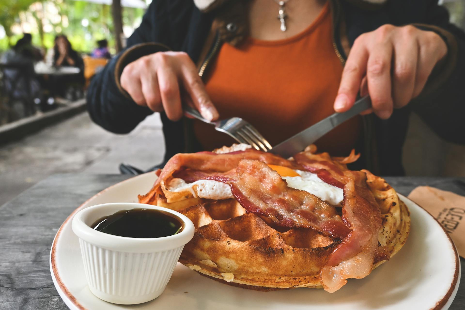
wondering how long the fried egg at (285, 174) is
Roughly 12.3 cm.

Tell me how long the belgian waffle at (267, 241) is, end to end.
Roughly 17.4 cm.

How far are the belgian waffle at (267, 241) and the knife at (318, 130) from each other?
Roughly 13.5 cm.

